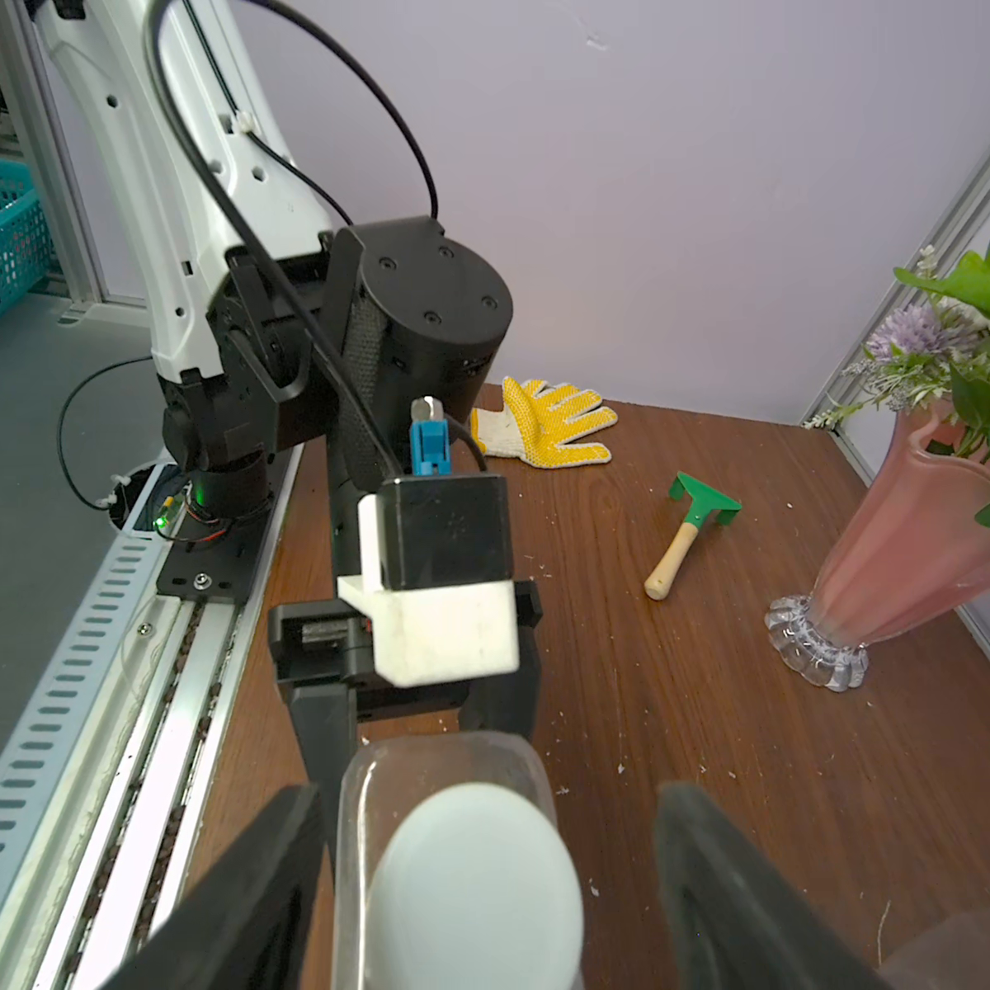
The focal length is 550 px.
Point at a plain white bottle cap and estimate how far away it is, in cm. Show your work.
Position in the image: (474, 895)
Endpoints: (370, 886), (578, 886)
Size in pixels = 578 − 370 = 208 px
Real size ≈ 3.4 cm
Depth = focal length × real size / size in pixels = 550 × 3.4 / 208 = 9.0 cm
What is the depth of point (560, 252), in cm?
66.9
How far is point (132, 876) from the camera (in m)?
0.33
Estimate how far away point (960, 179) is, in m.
0.63
